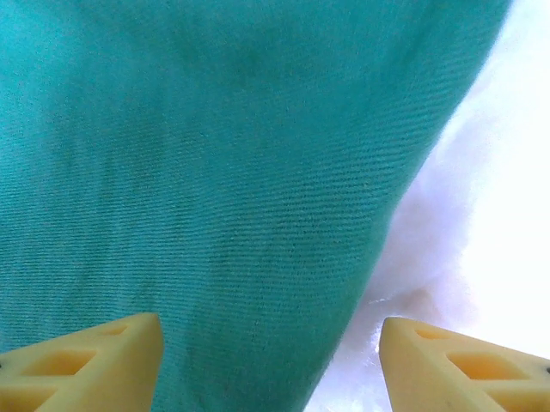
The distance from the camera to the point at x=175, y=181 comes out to 12 cm.
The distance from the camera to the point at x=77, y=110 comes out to 13 cm.
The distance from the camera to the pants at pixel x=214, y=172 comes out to 11 cm.
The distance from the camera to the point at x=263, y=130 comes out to 11 cm.
